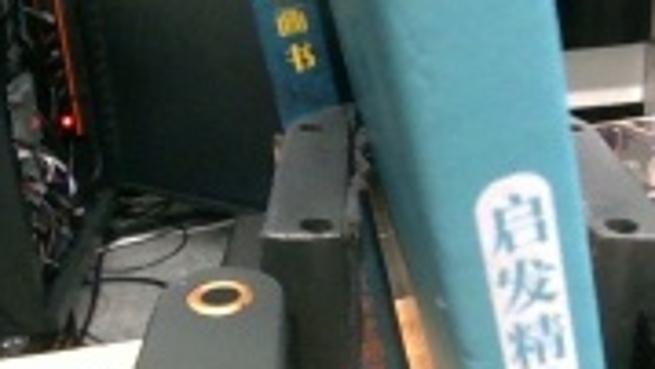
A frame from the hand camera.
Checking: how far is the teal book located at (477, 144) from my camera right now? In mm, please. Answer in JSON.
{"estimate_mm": 57}
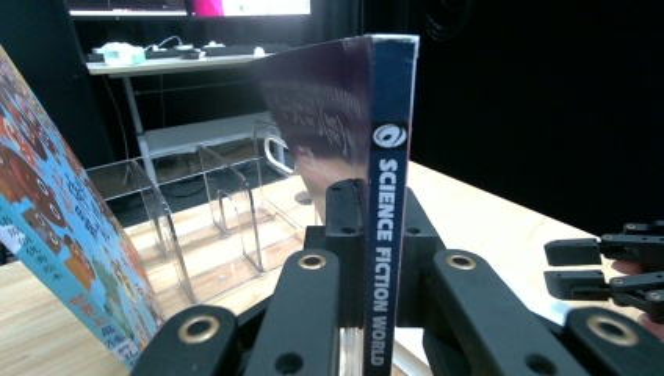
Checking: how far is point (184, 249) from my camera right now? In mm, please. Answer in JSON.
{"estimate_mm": 440}
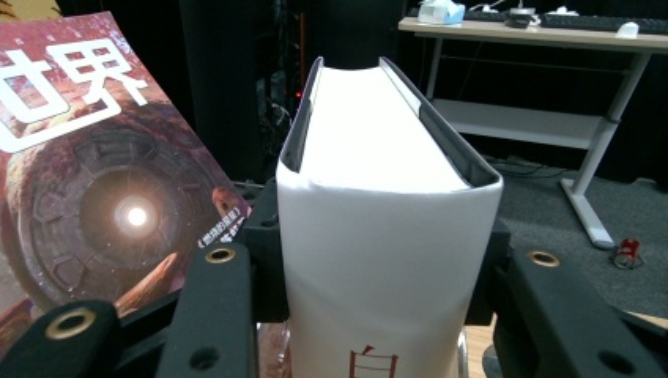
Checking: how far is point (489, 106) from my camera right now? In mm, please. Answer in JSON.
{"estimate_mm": 1543}
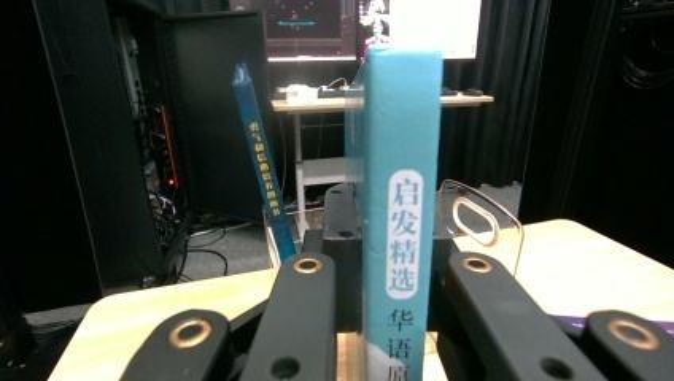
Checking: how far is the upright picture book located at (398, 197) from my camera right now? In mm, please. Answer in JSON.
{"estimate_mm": 64}
